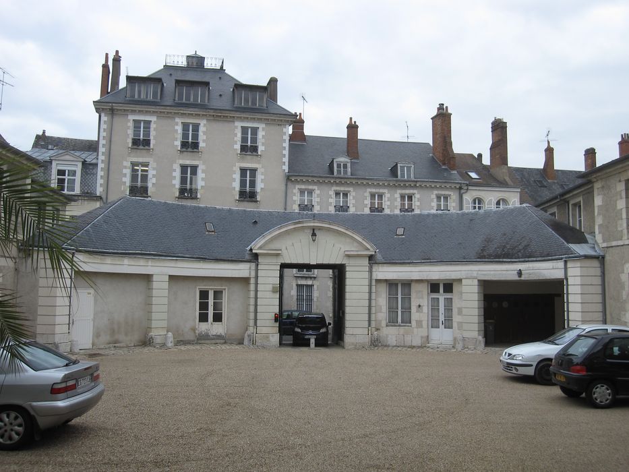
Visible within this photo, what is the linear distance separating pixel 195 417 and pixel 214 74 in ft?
96.8

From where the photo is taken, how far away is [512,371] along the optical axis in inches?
504

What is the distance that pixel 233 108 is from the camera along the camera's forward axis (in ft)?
106

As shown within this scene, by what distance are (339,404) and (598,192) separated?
1285cm

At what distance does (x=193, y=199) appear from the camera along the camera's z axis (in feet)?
103

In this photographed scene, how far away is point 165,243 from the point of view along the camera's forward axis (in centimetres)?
1980

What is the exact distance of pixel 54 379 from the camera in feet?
23.0

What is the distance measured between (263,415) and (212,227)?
13.3 m

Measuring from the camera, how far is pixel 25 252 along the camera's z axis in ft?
18.5

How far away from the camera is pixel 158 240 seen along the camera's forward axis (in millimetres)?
19781

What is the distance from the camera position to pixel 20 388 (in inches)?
272

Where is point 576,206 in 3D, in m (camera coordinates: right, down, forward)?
(10.06, -1.13, 21.48)

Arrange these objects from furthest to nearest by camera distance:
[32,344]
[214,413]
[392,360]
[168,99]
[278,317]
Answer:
[168,99] → [278,317] → [392,360] → [214,413] → [32,344]

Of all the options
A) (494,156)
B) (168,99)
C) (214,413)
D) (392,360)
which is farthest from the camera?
(494,156)

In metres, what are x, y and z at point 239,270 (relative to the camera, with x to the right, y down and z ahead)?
(-2.71, 1.23, 20.27)

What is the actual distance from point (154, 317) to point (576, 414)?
13.6 meters

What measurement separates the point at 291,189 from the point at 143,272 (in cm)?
1519

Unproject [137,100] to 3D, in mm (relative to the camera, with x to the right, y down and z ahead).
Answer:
(-9957, -7629, 31438)

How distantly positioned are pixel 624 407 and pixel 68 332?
47.6 feet

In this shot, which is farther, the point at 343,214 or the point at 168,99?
the point at 168,99

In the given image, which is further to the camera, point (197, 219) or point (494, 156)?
point (494, 156)

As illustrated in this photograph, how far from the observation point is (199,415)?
29.3ft

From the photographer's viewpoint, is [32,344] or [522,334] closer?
[32,344]
